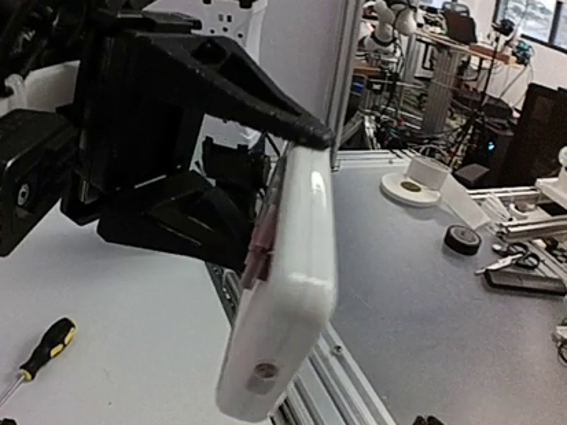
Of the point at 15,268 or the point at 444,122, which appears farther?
the point at 444,122

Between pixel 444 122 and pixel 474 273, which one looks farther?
pixel 444 122

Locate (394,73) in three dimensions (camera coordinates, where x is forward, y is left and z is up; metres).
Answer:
(3.029, -0.768, 0.931)

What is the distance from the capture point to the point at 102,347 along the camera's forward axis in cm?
46.3

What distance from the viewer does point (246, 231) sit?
210 millimetres

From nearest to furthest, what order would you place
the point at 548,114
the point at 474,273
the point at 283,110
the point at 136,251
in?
the point at 283,110
the point at 136,251
the point at 474,273
the point at 548,114

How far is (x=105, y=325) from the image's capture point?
49.3cm

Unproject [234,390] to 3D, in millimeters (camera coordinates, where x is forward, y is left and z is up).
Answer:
(114, 12, -46)

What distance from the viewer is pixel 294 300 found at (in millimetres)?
100

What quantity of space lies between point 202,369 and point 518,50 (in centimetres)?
285.0

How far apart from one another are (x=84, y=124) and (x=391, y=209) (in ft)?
2.292

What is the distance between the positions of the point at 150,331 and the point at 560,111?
164.0 centimetres

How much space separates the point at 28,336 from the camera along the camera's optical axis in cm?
45.0

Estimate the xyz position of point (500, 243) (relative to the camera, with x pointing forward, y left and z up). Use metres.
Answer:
(0.773, -0.386, -0.053)

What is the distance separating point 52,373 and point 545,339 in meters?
0.620

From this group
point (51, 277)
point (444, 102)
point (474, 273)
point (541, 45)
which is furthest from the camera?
point (541, 45)

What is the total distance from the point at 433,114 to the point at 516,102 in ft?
2.840

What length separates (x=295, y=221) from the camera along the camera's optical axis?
0.123 metres

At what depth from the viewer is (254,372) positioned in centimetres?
10.9

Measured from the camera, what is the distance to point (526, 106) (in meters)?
1.577

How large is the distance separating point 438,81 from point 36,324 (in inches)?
123.73

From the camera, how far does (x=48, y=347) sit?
16.71 inches
